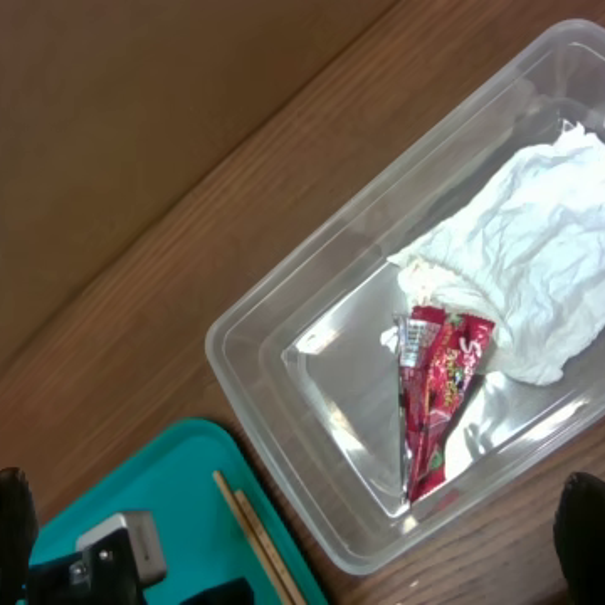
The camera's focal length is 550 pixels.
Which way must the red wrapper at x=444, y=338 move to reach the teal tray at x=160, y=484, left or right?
left

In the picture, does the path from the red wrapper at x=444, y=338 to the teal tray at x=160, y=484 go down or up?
down

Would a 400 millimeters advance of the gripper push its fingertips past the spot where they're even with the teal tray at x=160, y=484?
yes

